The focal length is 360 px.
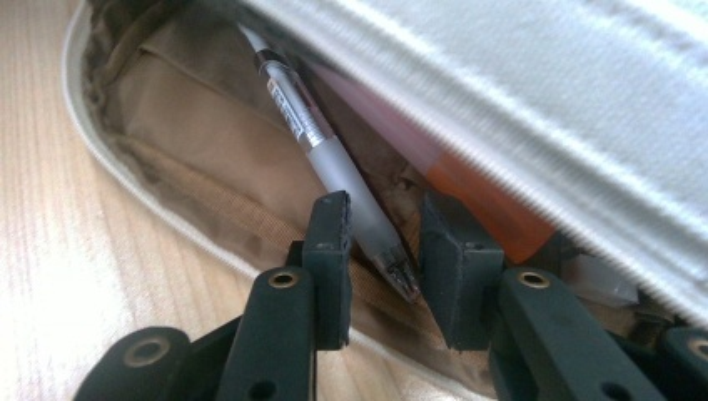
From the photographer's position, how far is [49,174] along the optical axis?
0.408ft

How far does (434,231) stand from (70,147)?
0.429 ft

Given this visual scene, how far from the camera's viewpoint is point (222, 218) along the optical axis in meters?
0.12

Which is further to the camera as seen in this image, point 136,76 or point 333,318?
point 136,76

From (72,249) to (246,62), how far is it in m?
0.09

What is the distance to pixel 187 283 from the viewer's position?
0.11 m

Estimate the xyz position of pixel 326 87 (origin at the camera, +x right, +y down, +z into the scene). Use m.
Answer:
(-0.011, -0.044, 0.142)

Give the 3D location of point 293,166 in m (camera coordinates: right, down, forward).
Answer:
(-0.021, -0.012, 0.128)

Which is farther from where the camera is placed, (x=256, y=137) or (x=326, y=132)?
(x=256, y=137)

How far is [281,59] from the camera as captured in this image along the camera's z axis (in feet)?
0.45

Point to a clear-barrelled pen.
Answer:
(334, 159)

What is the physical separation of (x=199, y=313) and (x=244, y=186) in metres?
0.04

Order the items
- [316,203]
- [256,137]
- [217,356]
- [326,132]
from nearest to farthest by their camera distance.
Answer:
[217,356], [316,203], [326,132], [256,137]

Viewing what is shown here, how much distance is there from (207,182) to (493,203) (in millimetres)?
92

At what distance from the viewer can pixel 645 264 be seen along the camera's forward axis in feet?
0.21

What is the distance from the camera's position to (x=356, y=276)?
0.11 m

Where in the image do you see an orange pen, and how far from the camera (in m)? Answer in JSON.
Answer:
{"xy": [475, 196], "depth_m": 0.099}

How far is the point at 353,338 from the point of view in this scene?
0.11 m

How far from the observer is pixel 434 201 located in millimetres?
90
